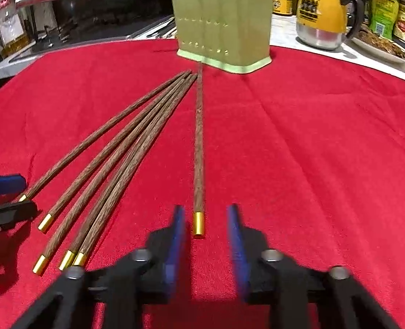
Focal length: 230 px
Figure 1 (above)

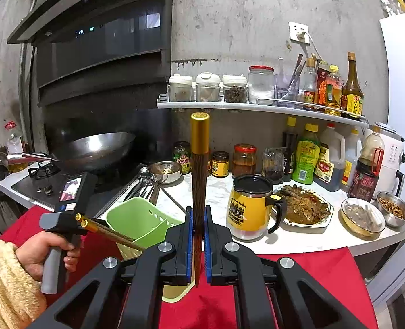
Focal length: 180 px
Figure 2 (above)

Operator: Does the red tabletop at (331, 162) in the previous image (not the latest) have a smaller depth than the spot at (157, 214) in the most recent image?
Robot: Yes
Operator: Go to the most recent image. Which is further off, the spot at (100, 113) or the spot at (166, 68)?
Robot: The spot at (100, 113)
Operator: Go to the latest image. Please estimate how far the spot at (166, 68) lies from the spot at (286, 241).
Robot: About 0.689 m
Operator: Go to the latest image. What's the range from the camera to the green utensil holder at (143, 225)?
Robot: About 0.314 m
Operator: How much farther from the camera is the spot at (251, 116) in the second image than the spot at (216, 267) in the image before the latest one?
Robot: 0.531 m
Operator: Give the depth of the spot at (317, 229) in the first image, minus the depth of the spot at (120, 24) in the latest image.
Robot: -0.376 m
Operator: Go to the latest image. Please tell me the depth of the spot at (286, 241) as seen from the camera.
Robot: About 0.366 m
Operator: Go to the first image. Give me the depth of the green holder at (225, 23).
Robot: About 0.235 m
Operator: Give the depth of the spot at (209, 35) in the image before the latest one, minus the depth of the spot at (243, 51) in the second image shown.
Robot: -0.299 m
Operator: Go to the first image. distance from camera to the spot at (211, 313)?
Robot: About 0.103 m
